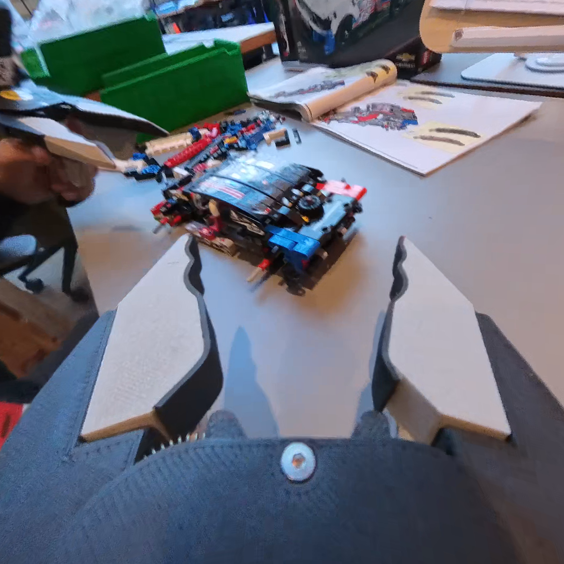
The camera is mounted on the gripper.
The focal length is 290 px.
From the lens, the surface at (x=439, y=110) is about 0.38 metres away.
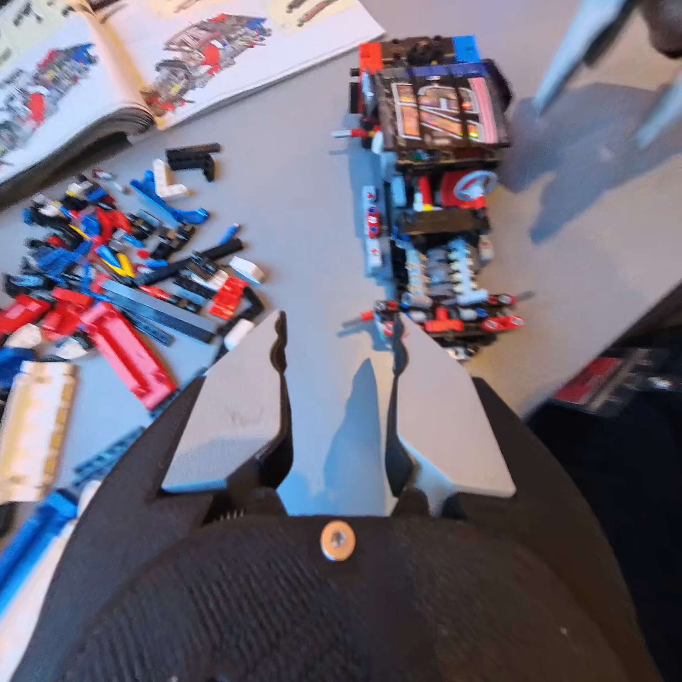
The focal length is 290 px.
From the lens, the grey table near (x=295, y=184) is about 0.25 metres away.
